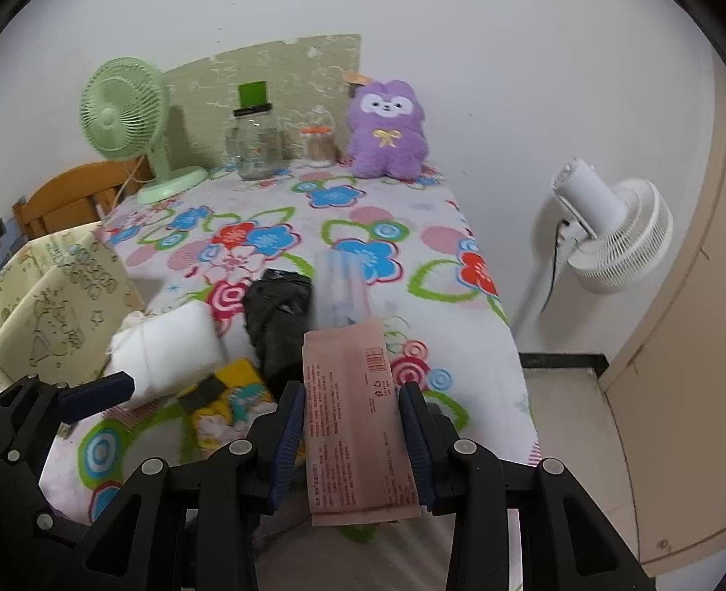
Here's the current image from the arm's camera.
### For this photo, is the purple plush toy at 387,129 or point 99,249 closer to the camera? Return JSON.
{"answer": "point 99,249"}

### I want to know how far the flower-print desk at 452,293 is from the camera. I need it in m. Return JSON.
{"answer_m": 0.253}

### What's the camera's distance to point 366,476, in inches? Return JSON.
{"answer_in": 3.6}

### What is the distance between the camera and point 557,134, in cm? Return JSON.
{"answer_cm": 50.5}

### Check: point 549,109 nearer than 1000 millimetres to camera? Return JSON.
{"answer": true}

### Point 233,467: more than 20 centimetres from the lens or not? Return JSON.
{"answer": false}

